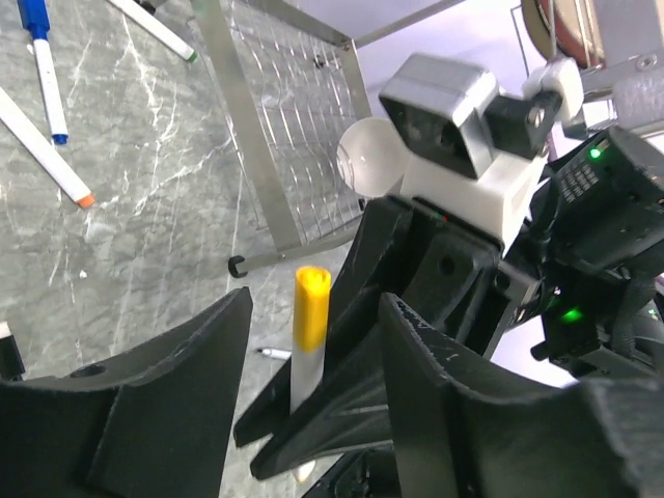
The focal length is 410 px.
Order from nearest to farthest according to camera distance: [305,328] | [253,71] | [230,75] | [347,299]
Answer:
[305,328] → [347,299] → [230,75] → [253,71]

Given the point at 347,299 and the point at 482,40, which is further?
the point at 482,40

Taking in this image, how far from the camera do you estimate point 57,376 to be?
0.25 metres

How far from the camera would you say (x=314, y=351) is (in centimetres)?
15.1

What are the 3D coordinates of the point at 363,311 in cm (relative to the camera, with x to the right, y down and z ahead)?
(1.5, 2.7, 18.0)

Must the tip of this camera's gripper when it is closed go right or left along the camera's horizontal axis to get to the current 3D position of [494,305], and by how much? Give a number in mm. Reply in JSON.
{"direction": "right", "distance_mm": 73}

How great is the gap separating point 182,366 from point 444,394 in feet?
0.17

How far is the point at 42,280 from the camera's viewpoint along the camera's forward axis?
0.25 m

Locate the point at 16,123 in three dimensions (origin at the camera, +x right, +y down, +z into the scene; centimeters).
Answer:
(-19.9, -8.1, 25.4)

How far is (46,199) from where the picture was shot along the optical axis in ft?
0.88

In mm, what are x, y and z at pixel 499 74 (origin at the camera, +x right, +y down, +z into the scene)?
(312, -328, 745)

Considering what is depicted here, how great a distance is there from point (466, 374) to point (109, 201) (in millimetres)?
307

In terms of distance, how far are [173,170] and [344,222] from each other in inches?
13.55

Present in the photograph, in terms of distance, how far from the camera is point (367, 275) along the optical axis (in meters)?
0.18

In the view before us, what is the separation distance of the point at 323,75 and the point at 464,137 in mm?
636

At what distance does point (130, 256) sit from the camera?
312mm

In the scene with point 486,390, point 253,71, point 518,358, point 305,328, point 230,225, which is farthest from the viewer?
point 518,358

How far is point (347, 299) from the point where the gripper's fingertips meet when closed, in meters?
0.03

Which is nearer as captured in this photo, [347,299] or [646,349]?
[347,299]

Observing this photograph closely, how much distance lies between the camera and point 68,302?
26.6 centimetres

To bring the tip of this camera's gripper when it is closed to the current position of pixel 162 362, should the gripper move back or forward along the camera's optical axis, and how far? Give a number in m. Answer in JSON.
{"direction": "back", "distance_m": 0.068}

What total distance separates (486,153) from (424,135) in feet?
0.08

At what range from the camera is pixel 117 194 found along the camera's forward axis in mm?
314

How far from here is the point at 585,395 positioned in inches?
1.41

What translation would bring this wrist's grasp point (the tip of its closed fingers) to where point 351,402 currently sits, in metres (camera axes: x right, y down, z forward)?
(0.014, 0.043, 0.016)

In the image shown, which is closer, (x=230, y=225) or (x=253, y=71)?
(x=230, y=225)

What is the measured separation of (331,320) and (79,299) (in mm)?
194
